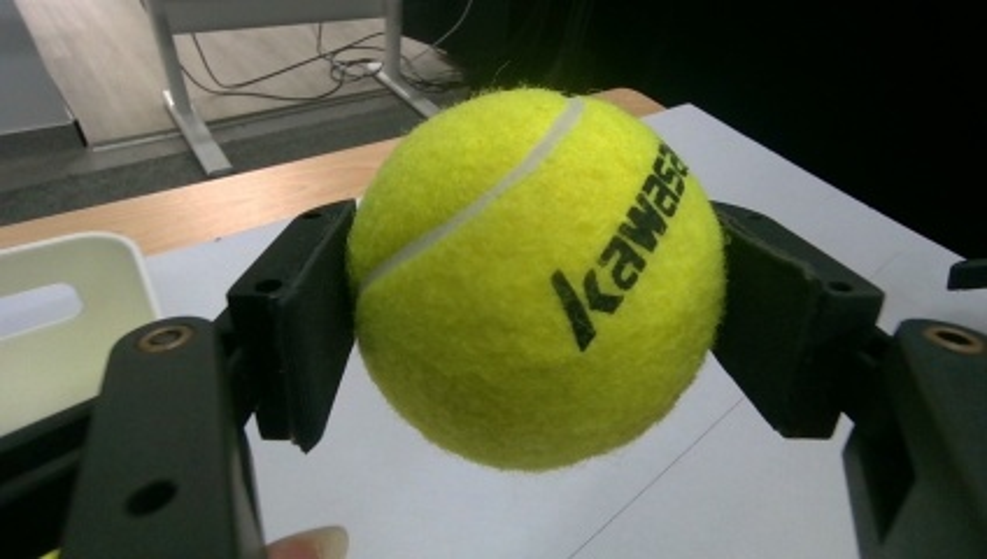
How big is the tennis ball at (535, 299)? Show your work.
Real span: about 6.5 cm
Edges: (535, 89), (535, 469)
Span in the image = 469 - 89 = 380 px
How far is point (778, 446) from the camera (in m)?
0.31
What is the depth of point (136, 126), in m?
1.62
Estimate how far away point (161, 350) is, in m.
0.07
